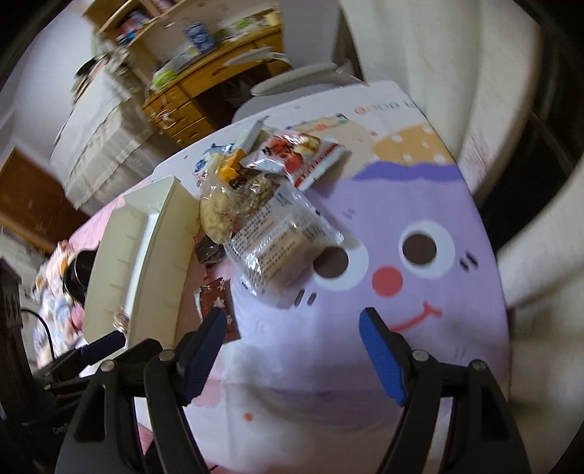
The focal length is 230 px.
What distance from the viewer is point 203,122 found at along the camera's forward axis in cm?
117.7

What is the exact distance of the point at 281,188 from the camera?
26.8cm

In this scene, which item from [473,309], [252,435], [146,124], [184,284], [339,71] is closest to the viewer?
[473,309]

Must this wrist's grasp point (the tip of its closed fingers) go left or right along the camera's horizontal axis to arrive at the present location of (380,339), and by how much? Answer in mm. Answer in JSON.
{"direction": "right", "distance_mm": 38}

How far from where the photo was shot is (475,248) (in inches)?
7.39

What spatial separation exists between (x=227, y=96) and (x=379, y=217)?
1.640 m

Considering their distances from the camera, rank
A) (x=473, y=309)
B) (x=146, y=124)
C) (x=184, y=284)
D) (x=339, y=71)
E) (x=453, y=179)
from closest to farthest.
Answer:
(x=473, y=309) → (x=453, y=179) → (x=184, y=284) → (x=339, y=71) → (x=146, y=124)

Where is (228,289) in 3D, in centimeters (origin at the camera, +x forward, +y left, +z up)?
(28.2, 8.5, -5.1)

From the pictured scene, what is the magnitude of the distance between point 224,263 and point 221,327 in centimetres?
20.2

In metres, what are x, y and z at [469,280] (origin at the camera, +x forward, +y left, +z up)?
(0.181, -0.186, -0.031)

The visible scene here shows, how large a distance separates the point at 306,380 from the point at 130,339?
22.1 cm

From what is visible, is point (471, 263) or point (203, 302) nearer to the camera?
point (471, 263)

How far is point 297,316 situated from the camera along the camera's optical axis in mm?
238

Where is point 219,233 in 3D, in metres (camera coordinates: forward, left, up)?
(0.286, 0.098, 0.024)

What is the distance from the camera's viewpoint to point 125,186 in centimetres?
141.5

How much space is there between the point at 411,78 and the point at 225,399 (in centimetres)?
57.1

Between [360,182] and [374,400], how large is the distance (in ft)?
0.835

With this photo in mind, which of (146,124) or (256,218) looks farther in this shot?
(146,124)

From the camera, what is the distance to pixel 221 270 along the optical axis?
0.981 ft

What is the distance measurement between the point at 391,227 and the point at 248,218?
17.4 centimetres

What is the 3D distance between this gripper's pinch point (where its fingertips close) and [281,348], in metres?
0.124

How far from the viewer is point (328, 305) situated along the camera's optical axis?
0.231 metres

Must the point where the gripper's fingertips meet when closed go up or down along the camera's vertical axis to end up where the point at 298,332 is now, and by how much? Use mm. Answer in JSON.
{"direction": "down", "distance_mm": 52}

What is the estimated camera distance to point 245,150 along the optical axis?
0.972ft

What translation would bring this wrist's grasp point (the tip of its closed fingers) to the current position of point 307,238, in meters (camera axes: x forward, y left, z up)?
(0.095, -0.013, 0.050)

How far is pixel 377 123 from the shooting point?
29.8cm

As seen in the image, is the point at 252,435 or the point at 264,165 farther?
the point at 264,165
